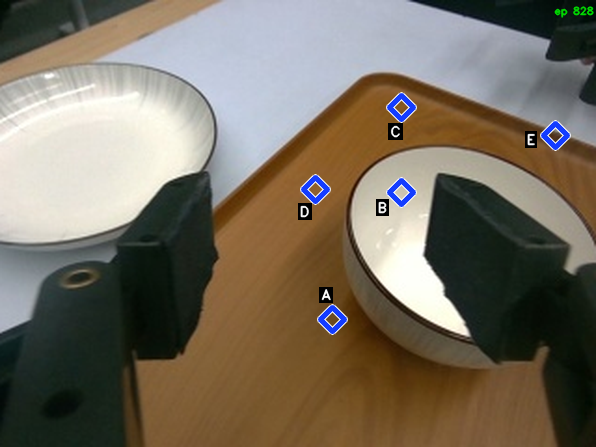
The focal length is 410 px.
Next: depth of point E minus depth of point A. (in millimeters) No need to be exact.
Approx. 106mm.
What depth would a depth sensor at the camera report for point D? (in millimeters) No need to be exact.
Approx. 287mm.
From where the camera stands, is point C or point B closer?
Point B.
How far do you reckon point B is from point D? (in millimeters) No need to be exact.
Approx. 81mm.
